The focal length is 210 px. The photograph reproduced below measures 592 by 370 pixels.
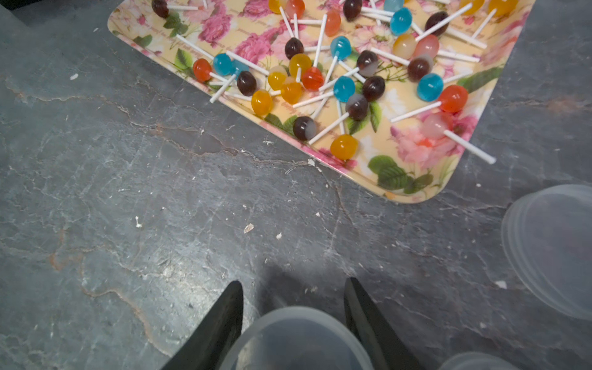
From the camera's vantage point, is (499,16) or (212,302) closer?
(212,302)

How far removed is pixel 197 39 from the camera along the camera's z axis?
0.604ft

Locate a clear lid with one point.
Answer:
(294, 339)

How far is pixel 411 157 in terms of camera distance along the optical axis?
4.84 inches

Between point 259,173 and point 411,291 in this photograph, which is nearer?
point 411,291

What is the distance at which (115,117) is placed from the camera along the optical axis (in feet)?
0.559

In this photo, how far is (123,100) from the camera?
17.6 centimetres

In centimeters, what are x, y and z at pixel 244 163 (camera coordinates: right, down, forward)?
(-3.2, -1.0, 14.0)

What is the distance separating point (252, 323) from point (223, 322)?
0.129 feet

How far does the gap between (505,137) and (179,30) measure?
0.866ft

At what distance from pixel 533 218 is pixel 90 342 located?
24.4 cm

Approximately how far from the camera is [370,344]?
0.073m

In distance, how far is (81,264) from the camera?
0.430 ft

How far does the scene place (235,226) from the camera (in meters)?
0.126

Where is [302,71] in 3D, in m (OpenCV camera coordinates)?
(0.008, -0.069, 0.142)

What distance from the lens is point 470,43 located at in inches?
5.69

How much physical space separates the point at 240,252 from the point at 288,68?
0.417 feet

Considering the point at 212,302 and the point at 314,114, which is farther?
the point at 314,114
